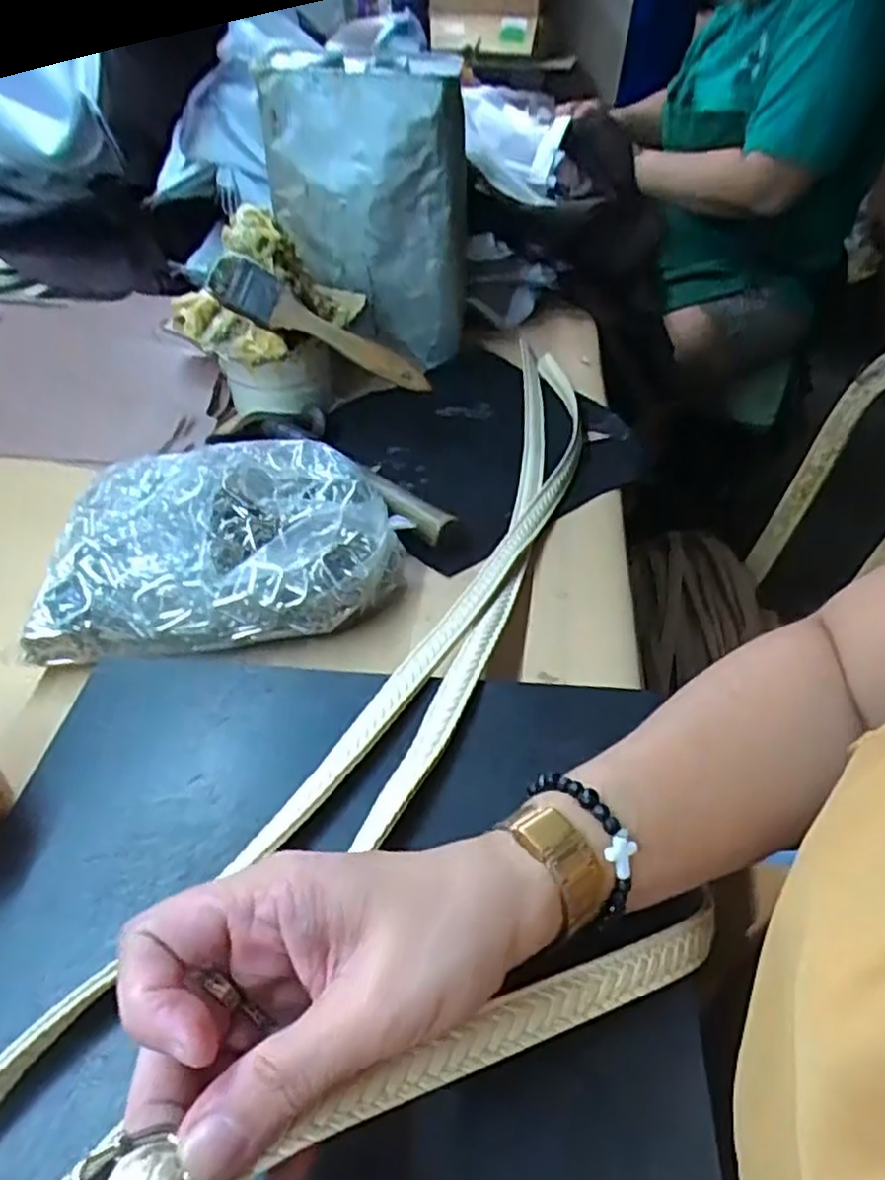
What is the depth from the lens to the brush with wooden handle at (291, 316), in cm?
56.8
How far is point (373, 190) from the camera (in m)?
0.604
